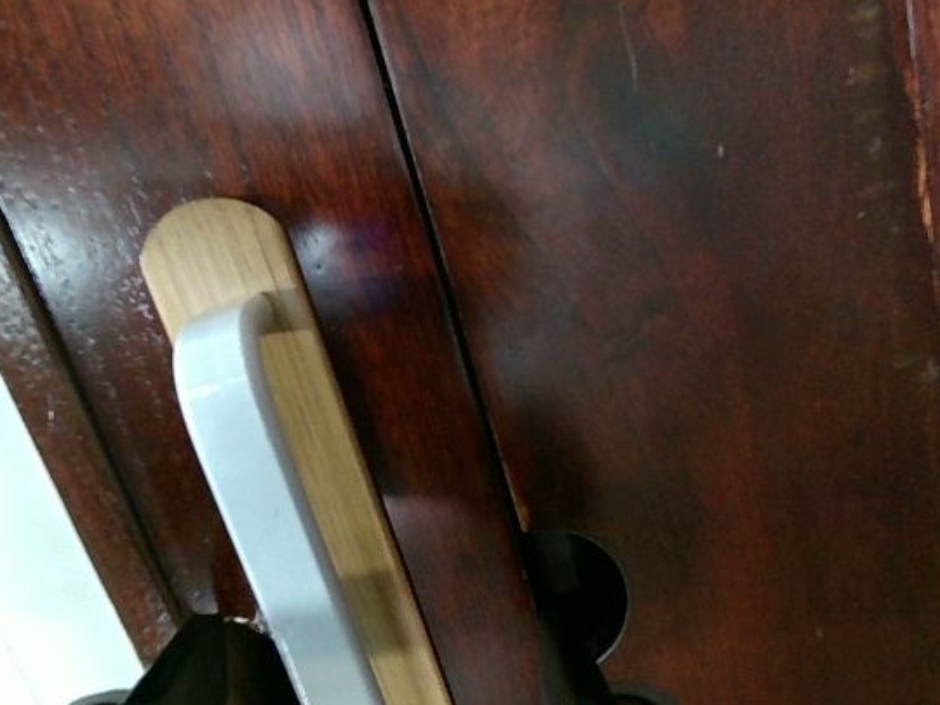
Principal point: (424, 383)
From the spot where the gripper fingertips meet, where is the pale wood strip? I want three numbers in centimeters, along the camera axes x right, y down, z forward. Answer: -0.7, -3.2, -2.1
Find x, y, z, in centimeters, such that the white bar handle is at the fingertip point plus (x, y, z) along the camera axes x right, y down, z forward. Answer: -1.3, -2.3, -4.5
